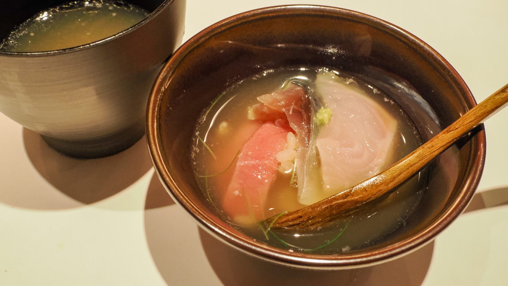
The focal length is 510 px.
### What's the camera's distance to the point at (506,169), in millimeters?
About 229 mm from the camera.

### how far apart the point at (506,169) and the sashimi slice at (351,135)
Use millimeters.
Somewhere around 72 mm.

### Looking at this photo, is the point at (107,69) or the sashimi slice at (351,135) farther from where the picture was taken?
The sashimi slice at (351,135) is the farther one.

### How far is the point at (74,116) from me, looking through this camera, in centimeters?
20.0 cm from the camera.

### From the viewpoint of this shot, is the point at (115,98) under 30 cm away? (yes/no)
Yes

